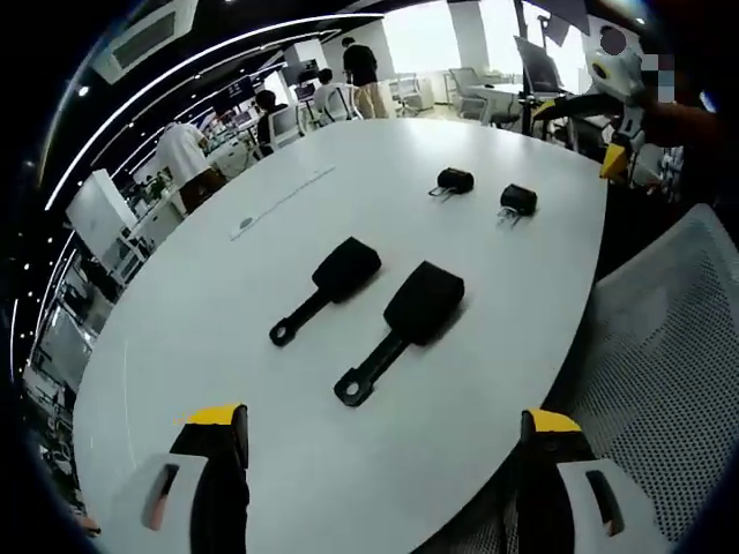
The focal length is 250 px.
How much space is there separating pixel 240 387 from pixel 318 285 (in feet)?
0.512

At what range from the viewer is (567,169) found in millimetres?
416

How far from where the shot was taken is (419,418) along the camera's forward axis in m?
0.188

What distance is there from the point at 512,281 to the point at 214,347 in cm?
39.8

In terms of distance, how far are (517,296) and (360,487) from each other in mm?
246

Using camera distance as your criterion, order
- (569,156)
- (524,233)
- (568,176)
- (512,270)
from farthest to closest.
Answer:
(569,156)
(568,176)
(524,233)
(512,270)

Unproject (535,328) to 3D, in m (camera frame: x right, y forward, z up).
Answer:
(0.156, 0.213, -0.036)

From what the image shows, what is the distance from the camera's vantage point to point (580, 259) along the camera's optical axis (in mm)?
251

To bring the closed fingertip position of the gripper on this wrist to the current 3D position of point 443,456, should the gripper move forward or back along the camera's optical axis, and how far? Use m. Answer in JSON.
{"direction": "forward", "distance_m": 0.047}

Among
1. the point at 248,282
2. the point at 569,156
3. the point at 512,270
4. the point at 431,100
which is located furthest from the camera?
the point at 431,100

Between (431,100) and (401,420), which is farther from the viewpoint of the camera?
(431,100)

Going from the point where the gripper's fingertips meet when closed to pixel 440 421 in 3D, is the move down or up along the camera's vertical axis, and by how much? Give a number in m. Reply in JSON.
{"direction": "down", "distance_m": 0.050}

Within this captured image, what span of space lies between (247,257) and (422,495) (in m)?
0.439

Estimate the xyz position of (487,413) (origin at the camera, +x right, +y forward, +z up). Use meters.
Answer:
(0.090, 0.176, -0.102)

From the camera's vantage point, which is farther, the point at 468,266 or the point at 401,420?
the point at 468,266

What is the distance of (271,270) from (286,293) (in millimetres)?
69

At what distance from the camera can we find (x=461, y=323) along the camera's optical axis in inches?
9.33

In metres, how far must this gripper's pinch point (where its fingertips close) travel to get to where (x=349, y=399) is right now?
0.105

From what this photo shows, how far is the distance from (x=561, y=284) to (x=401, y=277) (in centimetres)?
20.0

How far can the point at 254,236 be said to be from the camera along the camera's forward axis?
0.445 m

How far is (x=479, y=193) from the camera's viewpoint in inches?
15.01

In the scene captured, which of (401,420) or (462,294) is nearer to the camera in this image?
(401,420)

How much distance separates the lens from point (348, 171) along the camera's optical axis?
550 millimetres

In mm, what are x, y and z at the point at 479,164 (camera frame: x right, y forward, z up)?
(217, 461, 286)

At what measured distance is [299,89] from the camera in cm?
281.6

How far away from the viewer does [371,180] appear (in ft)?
1.593

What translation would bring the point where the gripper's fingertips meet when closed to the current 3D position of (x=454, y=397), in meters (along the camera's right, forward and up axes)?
(0.059, 0.077, -0.032)
